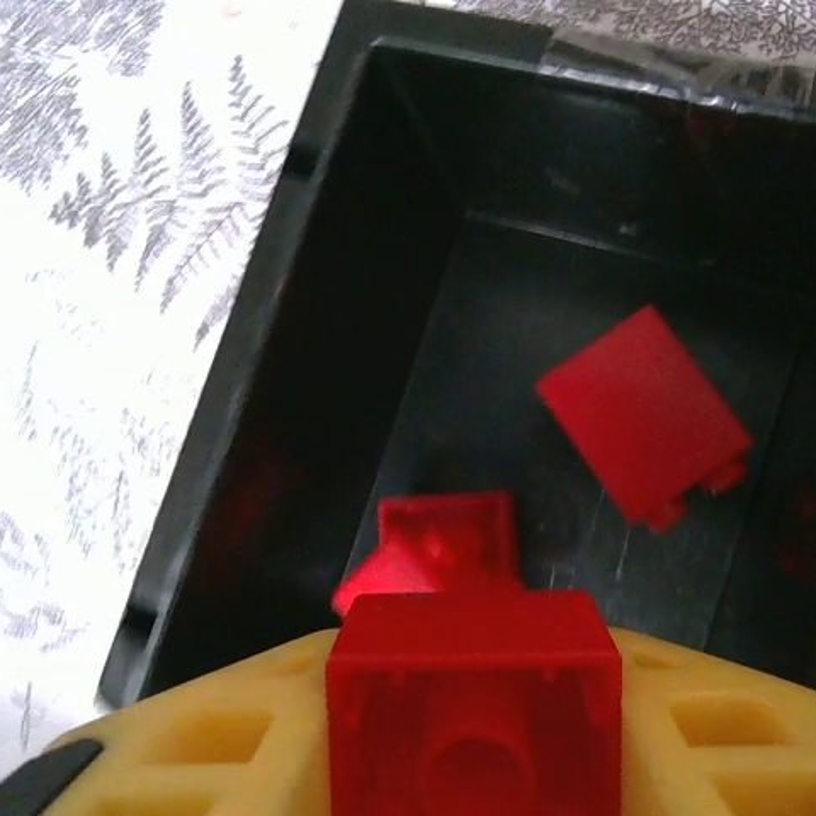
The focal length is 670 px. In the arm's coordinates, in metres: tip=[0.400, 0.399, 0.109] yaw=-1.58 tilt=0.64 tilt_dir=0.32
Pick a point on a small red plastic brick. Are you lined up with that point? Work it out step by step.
Small red plastic brick: at (475, 672)
Going straight down, the gripper lands at: (472, 660)
Gap right in the image ≈ 0.007 m
Gap up in the image ≈ 0.004 m
Image right, in the arm's axes = (cos(yaw), sin(yaw)) = (cos(-1.58), sin(-1.58)) = (-0.009, -1.000)
Image up, in the arm's axes = (-sin(yaw), cos(yaw)) = (1.000, -0.009)
Move = gap right · image right + gap up · image up = 0.007 · (-0.009, -1.000) + 0.004 · (1.000, -0.009) = (0.004, -0.007) m
Goal = tip + move = (0.400, 0.399) + (0.004, -0.007) = (0.404, 0.392) m
Distance to move = √(0.004² + (-0.007)²) = 0.008 m
Lined up (within 0.02 m)? 0.008 < 0.02, so yes
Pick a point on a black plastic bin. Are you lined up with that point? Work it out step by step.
Black plastic bin: at (281, 391)
Going straight down, the gripper lands at: (472, 660)
Gap right in the image ≈ -0.042 m
Gap up in the image ≈ 0.045 m
Image right, in the arm's axes = (cos(yaw), sin(yaw)) = (cos(-1.58), sin(-1.58)) = (-0.009, -1.000)
Image up, in the arm's axes = (-sin(yaw), cos(yaw)) = (1.000, -0.009)
Move = gap right · image right + gap up · image up = -0.042 · (-0.009, -1.000) + 0.045 · (1.000, -0.009) = (0.045, 0.042) m
Goal = tip + move = (0.400, 0.399) + (0.045, 0.042) = (0.445, 0.441) m
Distance to move = √(0.045² + 0.042²) = 0.062 m
Lined up (within 0.02 m)? 0.062 ≥ 0.02, so no
